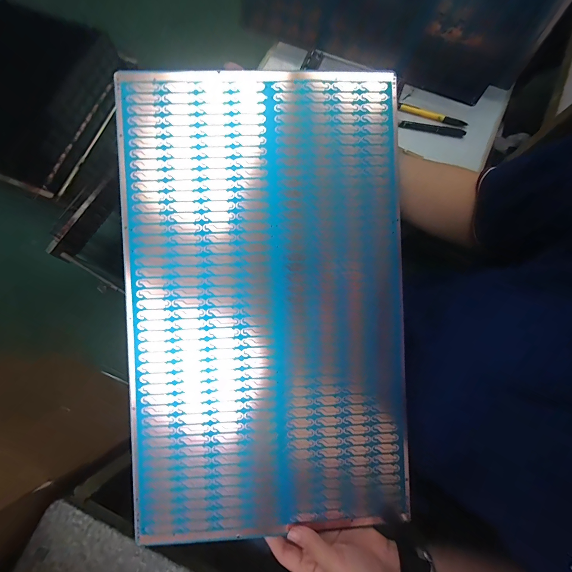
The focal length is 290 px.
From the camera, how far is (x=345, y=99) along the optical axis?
330mm

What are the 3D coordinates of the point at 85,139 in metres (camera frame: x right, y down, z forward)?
(-0.610, -0.447, 0.893)

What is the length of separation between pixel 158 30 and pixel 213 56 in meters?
0.358

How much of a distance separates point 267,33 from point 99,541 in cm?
89.4

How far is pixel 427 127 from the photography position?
0.548m

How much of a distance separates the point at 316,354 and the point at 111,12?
2225 mm

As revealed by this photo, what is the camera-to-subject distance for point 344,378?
33.8 centimetres

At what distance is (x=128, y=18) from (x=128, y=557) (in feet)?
7.723

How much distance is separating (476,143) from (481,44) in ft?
0.574

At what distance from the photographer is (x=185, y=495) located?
325mm

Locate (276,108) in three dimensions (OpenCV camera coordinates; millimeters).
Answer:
(-11, -197, 326)

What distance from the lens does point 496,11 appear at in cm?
48.0

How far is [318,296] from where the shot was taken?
13.22 inches

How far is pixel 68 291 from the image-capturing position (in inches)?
32.52

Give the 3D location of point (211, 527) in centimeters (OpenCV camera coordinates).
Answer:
(-8.3, 26.9, 32.7)

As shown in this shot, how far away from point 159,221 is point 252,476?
0.303m

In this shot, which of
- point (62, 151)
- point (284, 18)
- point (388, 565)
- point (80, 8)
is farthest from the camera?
point (80, 8)

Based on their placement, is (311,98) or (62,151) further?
(62,151)

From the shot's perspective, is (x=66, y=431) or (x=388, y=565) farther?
(x=66, y=431)

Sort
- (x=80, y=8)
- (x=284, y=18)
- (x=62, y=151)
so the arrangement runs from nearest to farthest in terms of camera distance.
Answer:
(x=284, y=18) < (x=62, y=151) < (x=80, y=8)

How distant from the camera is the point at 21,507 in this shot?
37.7 cm

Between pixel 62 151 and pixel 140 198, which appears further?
pixel 62 151

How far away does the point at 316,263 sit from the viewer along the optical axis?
0.335m
